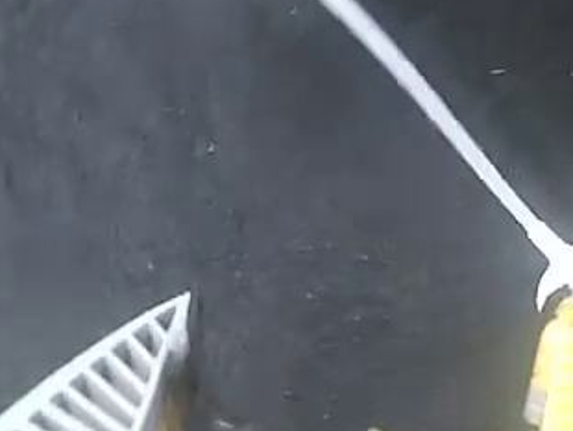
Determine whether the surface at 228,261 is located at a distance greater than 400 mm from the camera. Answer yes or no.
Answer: No
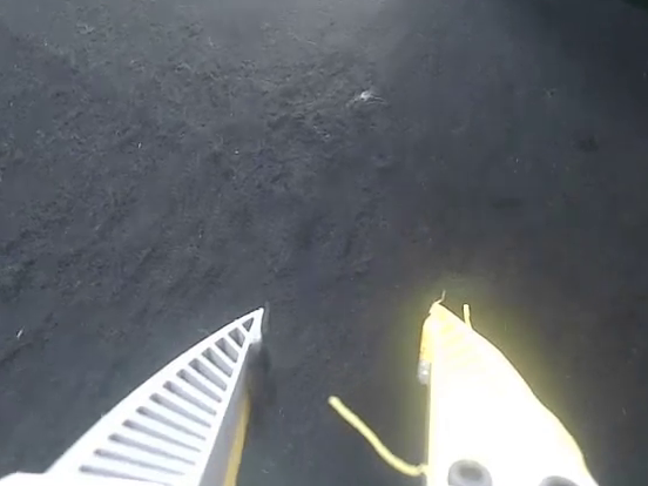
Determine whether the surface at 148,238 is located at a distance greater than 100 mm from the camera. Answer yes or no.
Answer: Yes
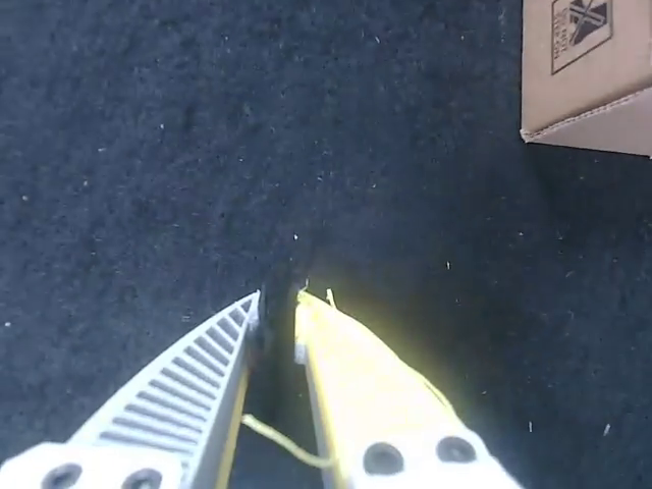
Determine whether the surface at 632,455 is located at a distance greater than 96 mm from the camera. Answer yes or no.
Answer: Yes
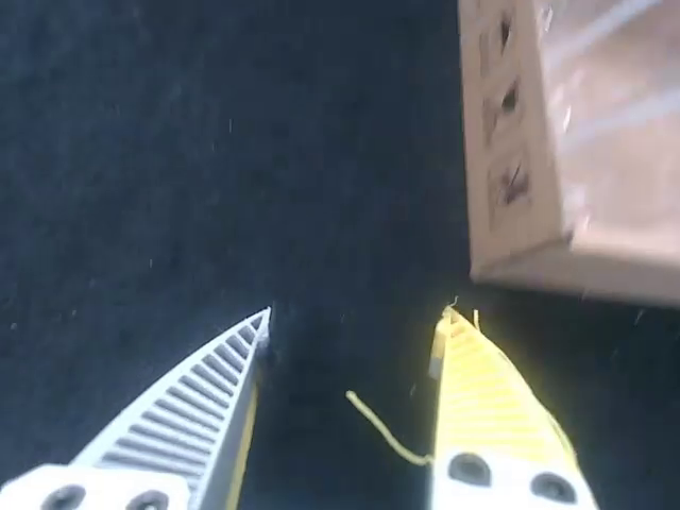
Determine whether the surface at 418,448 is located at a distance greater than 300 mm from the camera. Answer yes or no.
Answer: No
